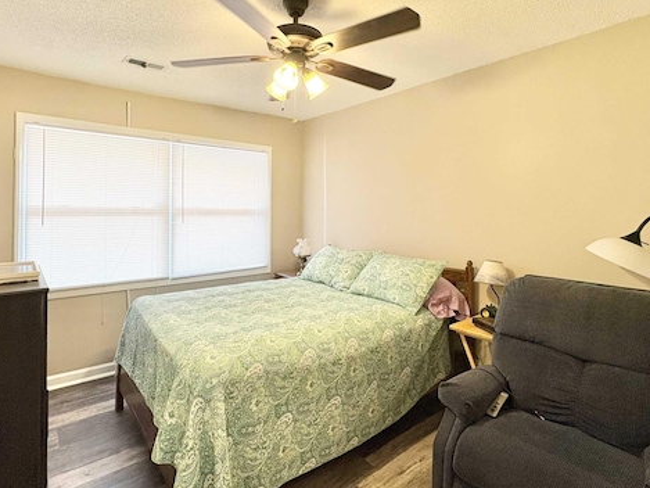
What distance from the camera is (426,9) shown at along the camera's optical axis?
196 centimetres

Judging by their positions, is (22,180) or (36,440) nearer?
(36,440)

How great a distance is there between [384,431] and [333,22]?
8.76 feet

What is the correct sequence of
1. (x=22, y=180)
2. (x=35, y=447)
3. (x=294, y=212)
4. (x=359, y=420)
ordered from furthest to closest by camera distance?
(x=294, y=212), (x=22, y=180), (x=359, y=420), (x=35, y=447)

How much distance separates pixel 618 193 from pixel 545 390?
4.36 ft

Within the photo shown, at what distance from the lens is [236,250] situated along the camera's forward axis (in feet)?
13.5

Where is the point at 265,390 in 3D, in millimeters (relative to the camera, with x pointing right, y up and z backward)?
(-297, -699, -1827)

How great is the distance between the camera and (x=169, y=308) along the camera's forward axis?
2.47m

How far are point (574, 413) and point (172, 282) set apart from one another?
10.8ft

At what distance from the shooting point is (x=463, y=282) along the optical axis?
3035mm

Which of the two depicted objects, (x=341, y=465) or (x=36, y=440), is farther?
(x=341, y=465)

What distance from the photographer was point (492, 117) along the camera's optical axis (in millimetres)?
2809

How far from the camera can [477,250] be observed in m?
3.00

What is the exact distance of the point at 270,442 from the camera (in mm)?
1859

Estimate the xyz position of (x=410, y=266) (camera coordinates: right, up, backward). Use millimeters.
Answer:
(683, -164, -2996)

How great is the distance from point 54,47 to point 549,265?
379cm

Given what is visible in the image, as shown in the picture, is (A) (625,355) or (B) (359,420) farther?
(B) (359,420)

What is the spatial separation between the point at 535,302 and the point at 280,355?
4.53ft

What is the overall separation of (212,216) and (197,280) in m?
0.70

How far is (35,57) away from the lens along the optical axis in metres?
2.48

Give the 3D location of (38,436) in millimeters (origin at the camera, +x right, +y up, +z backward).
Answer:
(-1358, -894, -1731)

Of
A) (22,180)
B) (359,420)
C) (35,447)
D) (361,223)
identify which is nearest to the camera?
(35,447)

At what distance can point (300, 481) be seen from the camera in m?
2.14
